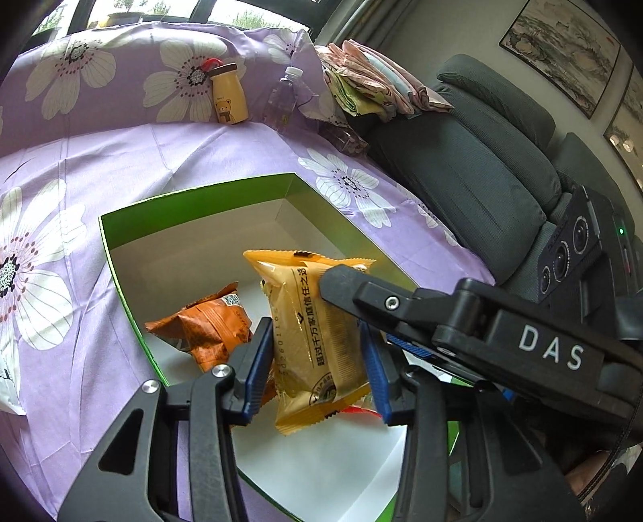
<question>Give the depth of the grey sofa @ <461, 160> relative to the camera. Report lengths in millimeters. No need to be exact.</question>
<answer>652 mm</answer>
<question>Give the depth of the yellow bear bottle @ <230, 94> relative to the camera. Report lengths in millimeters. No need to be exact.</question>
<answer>396 mm</answer>
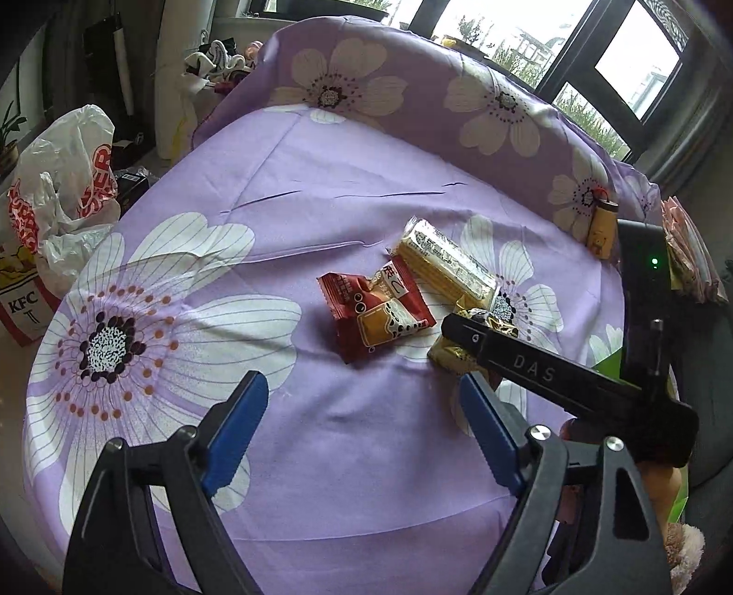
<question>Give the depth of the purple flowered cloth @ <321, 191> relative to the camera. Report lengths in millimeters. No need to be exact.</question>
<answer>253 mm</answer>
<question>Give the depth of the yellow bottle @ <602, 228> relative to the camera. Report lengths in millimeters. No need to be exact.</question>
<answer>479 mm</answer>
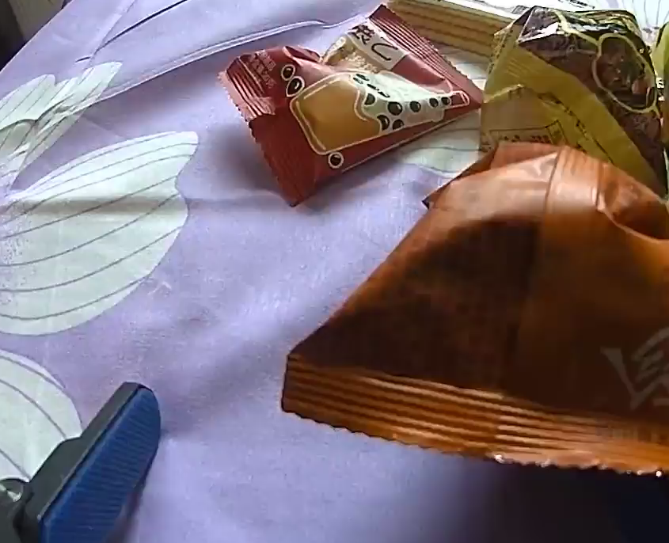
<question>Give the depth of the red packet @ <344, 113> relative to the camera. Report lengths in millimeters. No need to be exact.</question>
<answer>144 mm</answer>
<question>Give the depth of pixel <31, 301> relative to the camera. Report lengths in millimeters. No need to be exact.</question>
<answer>128 mm</answer>
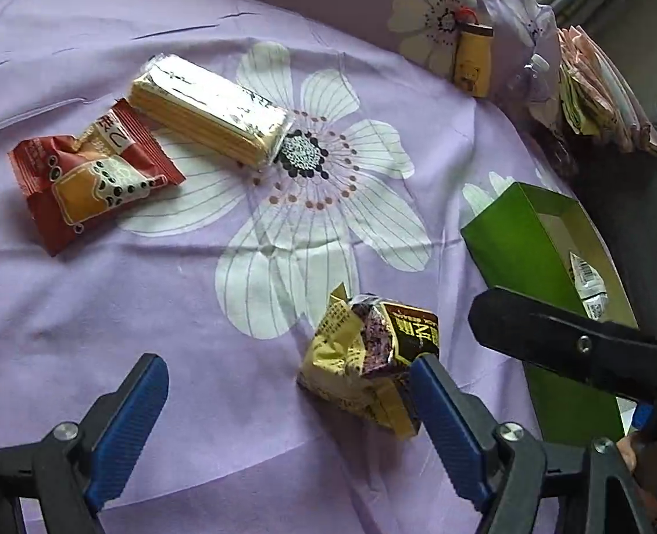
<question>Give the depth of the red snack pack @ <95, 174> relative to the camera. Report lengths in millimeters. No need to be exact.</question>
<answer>135 mm</answer>
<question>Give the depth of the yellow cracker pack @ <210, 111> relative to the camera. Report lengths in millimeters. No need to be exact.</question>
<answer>194 mm</answer>
